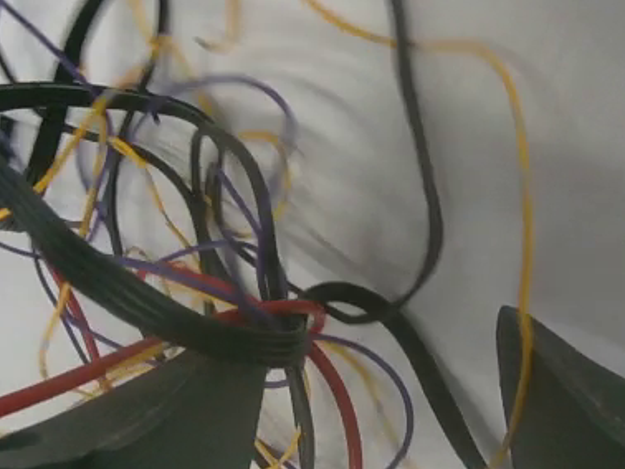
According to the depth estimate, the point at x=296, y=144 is 182 mm from the camera.
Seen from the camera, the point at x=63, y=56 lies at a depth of 227 mm.
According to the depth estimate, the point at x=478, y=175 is 151 mm from the camera.
